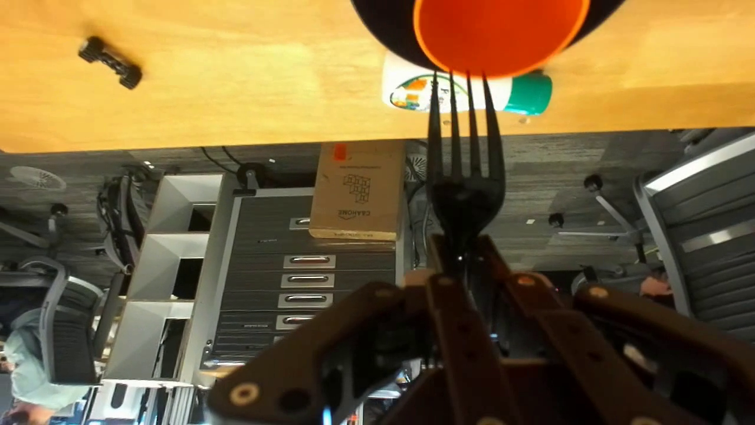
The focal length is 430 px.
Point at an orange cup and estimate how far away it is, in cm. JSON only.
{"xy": [496, 37], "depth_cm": 23.6}
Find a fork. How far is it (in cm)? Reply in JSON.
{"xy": [465, 195], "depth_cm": 15.6}
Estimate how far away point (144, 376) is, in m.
1.927
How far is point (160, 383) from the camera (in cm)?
162.8
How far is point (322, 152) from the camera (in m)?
1.788
